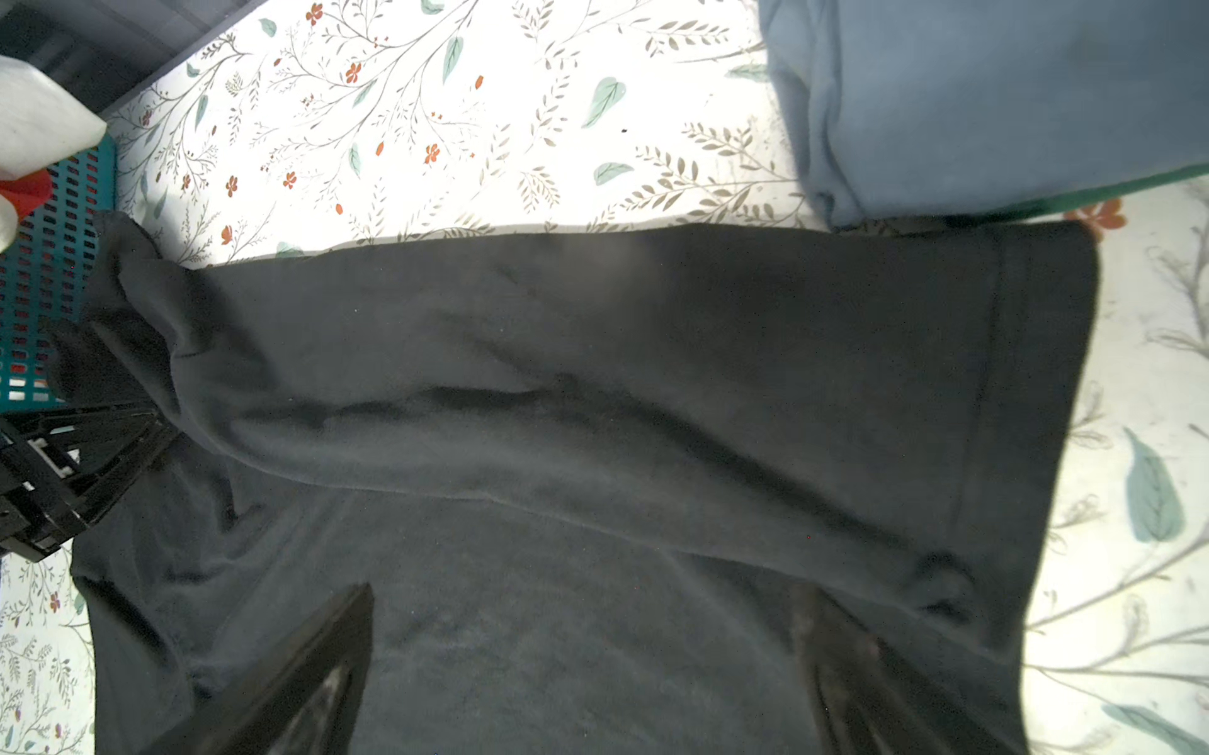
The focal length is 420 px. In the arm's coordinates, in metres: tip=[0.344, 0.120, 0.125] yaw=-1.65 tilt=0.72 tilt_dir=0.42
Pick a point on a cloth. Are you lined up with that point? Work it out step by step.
Cloth: pixel (573, 436)
Spot straight below the gripper: (661, 527)
Gap right in the picture: about -0.040 m
Gap up in the picture: about 0.035 m
Picture right, in the arm's axes = (cos(yaw), sin(yaw)) = (cos(-1.65), sin(-1.65)) = (-0.079, -0.997)
Picture up, in the arm's axes = (-sin(yaw), cos(yaw)) = (0.997, -0.079)
Move = gap right * picture right + gap up * picture up = -0.040 * (-0.079, -0.997) + 0.035 * (0.997, -0.079) = (0.038, 0.037) m
Goal = tip + move = (0.344, 0.120) + (0.038, 0.037) = (0.382, 0.157) m
Distance to move = sqrt(0.038^2 + 0.037^2) = 0.053 m
Lined up (within 0.02 m)? 0.053 >= 0.02, so no
